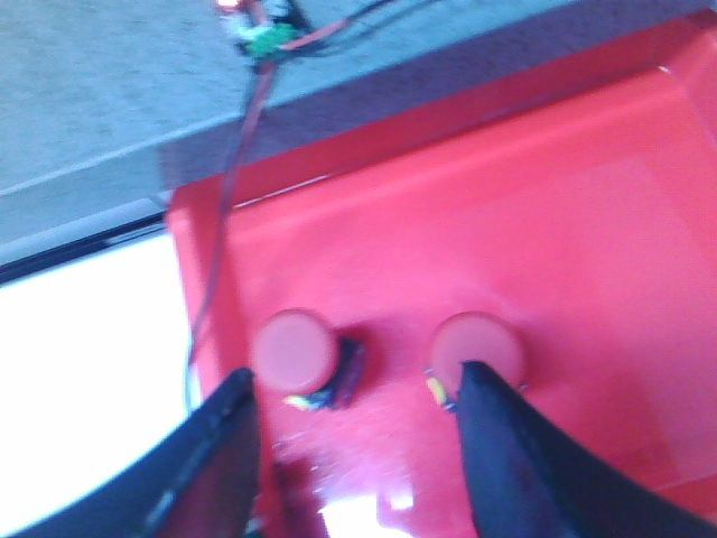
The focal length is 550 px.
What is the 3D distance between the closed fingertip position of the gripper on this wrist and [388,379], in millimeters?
185

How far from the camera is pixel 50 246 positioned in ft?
1.156

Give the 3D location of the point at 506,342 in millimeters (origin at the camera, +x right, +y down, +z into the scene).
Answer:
(59, 34, 216)

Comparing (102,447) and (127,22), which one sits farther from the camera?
(102,447)

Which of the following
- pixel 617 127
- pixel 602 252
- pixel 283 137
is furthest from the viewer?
pixel 617 127

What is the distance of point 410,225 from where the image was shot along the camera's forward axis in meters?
0.322

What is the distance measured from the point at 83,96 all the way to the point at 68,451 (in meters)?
0.197

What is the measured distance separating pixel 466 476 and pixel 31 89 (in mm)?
286

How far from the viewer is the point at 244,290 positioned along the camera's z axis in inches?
12.89

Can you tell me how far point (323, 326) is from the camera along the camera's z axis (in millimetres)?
233

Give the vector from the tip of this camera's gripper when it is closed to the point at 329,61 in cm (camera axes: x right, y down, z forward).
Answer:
(-1.4, -12.1, 13.6)

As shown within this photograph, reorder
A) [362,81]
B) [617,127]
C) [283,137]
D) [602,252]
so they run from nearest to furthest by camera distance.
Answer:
[362,81] → [283,137] → [602,252] → [617,127]

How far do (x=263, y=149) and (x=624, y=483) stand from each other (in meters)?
0.241

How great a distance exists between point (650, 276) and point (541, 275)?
54 millimetres

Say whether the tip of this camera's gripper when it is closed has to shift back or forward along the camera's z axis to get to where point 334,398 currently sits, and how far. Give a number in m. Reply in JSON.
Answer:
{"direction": "forward", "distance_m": 0.154}

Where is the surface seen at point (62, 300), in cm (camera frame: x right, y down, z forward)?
(-18.5, 2.8, 35.2)

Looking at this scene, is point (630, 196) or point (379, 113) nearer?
point (379, 113)

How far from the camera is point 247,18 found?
25.6cm

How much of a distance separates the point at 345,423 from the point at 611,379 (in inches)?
5.36

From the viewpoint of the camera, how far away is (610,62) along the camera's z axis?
1.001 feet

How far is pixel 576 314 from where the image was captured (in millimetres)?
291

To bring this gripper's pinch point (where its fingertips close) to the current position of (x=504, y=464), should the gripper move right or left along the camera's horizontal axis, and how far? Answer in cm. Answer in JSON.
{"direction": "right", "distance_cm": 1.9}

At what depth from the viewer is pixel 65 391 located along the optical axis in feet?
1.085

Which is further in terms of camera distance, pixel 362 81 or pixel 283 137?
pixel 283 137

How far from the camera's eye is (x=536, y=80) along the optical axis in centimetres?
30.3

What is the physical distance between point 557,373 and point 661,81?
0.589ft

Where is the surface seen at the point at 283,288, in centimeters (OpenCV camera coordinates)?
(-4.2, 1.9, 32.4)
